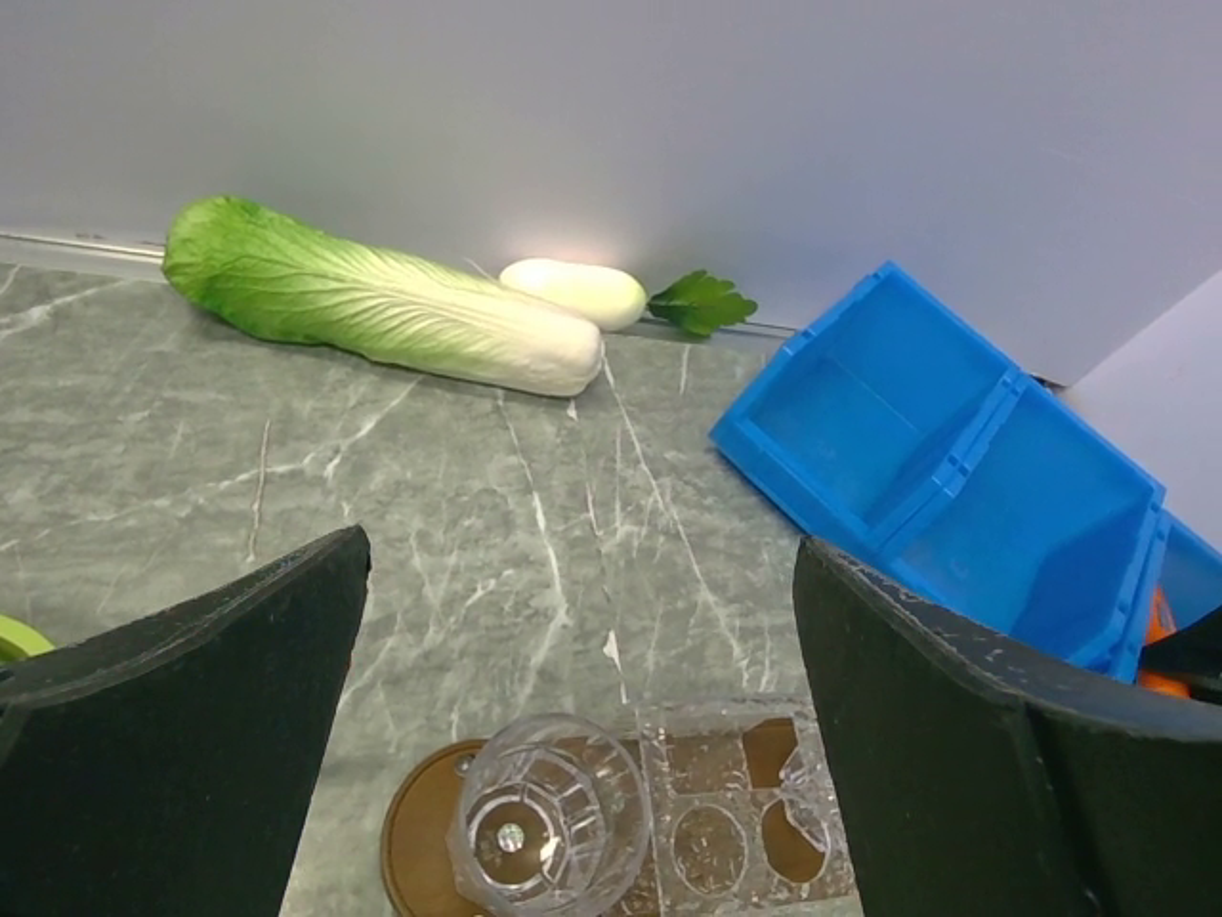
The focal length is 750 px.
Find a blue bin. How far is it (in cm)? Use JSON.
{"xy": [863, 419], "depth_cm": 71.1}
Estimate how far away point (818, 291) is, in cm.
71.3
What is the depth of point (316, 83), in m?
0.48
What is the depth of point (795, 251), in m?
0.67
